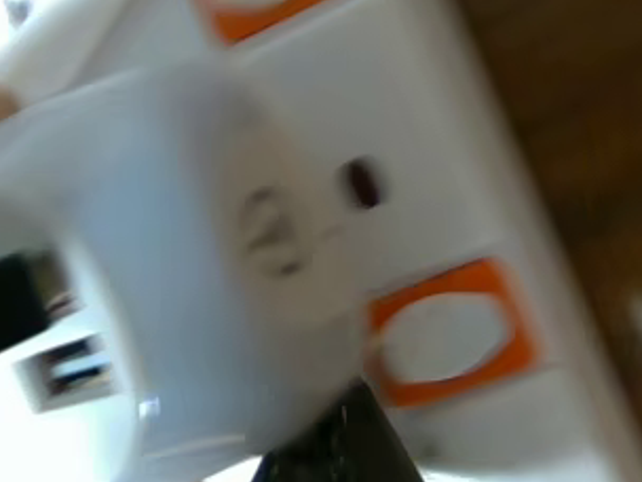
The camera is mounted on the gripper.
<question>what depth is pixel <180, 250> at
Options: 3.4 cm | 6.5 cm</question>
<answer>6.5 cm</answer>
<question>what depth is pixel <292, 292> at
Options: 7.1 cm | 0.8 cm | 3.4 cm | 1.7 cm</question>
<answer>7.1 cm</answer>
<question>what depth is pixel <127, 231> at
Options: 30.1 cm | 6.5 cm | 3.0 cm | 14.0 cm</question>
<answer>6.5 cm</answer>
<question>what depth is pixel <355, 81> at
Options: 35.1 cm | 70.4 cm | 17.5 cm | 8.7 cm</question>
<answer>8.7 cm</answer>
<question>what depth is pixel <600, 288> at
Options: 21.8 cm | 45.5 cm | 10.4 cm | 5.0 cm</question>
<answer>10.4 cm</answer>
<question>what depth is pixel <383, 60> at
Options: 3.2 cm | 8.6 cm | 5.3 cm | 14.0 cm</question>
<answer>8.6 cm</answer>
